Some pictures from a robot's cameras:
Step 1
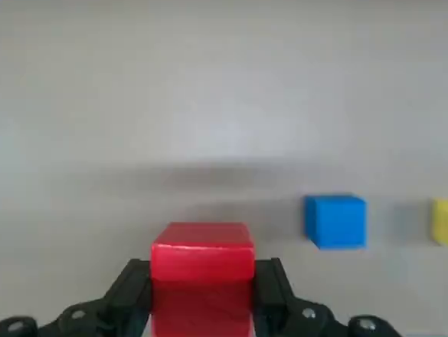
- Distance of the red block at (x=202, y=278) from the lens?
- 12.4 cm.
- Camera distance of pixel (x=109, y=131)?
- 33.6 cm.
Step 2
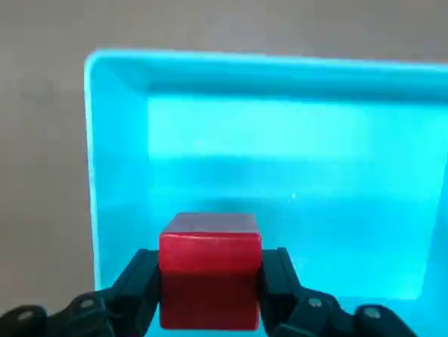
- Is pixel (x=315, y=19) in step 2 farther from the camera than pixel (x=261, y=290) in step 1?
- Yes.
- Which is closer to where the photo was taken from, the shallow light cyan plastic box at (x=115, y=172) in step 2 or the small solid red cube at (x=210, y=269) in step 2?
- The small solid red cube.
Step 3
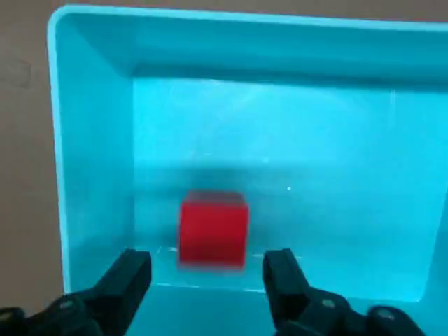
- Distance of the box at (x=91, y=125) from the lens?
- 18.7 cm.
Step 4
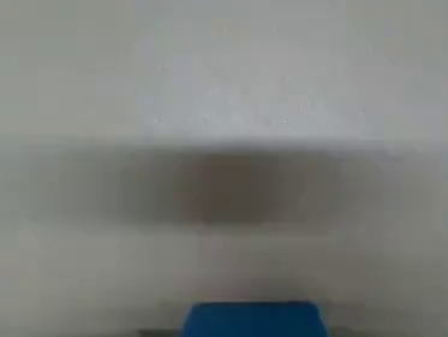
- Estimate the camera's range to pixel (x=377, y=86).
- 17.0 cm.
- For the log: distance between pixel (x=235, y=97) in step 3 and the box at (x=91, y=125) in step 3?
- 12.1 cm.
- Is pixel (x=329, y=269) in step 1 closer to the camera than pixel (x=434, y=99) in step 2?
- No.
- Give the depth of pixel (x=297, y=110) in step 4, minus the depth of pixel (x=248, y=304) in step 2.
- 4.7 cm.
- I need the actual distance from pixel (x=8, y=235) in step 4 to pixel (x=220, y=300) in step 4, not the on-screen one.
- 8.4 cm.
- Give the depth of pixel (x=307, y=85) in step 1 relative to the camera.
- 33.4 cm.
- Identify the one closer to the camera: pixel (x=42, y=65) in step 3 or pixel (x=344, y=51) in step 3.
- Pixel (x=344, y=51) in step 3.
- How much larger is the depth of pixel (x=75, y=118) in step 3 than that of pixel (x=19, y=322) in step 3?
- 8.4 cm.
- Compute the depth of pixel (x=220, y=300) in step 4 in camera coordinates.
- 17.7 cm.
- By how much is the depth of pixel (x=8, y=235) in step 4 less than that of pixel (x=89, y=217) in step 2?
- 12.9 cm.
